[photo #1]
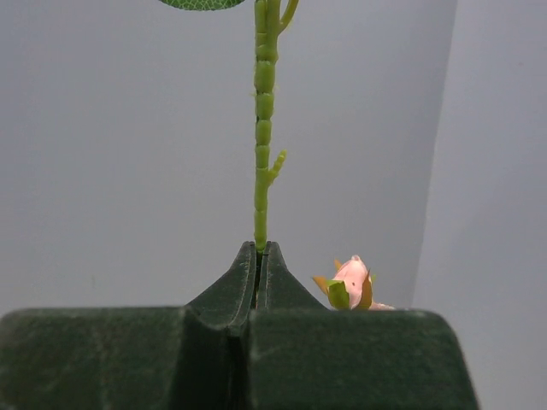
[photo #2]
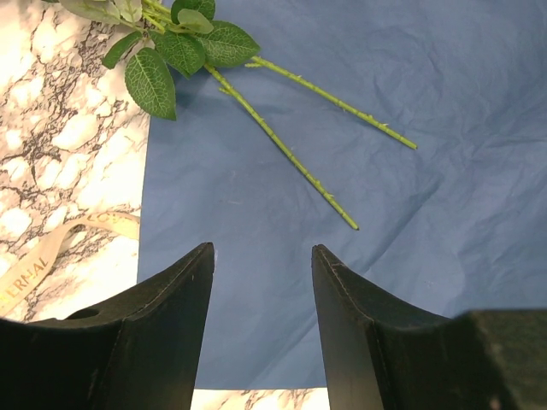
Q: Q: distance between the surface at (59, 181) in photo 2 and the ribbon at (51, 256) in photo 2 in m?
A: 0.064
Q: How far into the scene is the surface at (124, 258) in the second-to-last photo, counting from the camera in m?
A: 0.460
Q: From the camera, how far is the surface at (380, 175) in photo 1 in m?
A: 0.539
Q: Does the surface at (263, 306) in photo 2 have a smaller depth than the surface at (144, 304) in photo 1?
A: yep
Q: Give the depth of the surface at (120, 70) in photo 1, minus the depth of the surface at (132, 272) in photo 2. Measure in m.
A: 0.113
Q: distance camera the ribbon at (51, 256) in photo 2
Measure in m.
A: 0.282
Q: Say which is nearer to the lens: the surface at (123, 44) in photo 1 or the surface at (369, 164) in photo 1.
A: surface at (123, 44) in photo 1
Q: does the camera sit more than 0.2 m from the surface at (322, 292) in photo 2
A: nope
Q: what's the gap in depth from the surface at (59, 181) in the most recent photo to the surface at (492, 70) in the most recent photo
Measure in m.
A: 0.072
